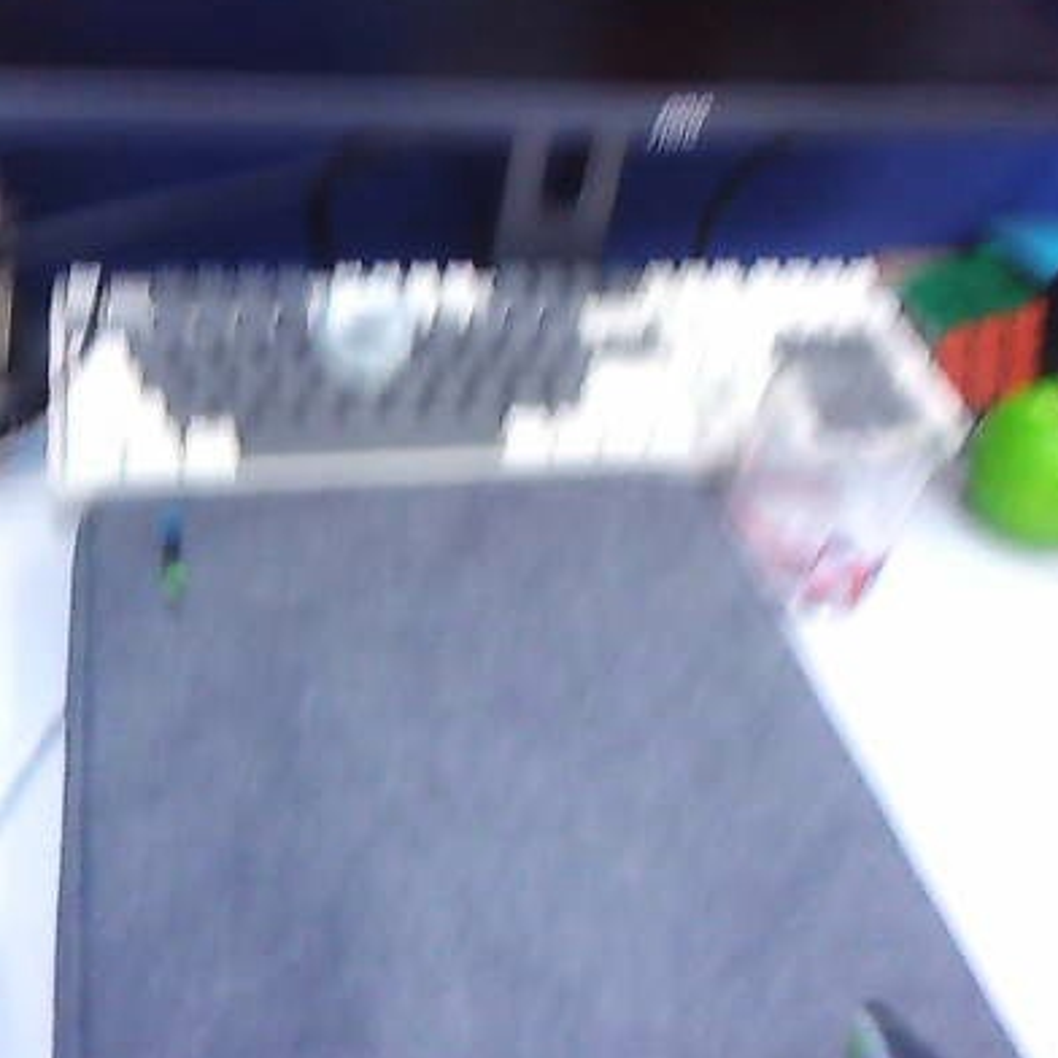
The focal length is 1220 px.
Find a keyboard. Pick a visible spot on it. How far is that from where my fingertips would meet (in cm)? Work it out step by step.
Where the fingertips would meet: pixel (375, 1017), depth ~ 9.5 cm
Keyboard: pixel (198, 376), depth ~ 54.8 cm
Forward = object depth - fingertip depth = 54.8 - 9.5 = 45.3 cm
Right of the fingertips ~ -12.3 cm
Down from the fingertips ~ -10.5 cm
Total distance = sqrt(forward**2 + right**2 + down**2) = sqrt(45.3**2 + (-12.3)**2 + (-10.5)**2) = 48.1 cm
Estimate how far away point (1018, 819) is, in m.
0.466
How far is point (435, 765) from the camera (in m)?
0.415
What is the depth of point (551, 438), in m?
0.555
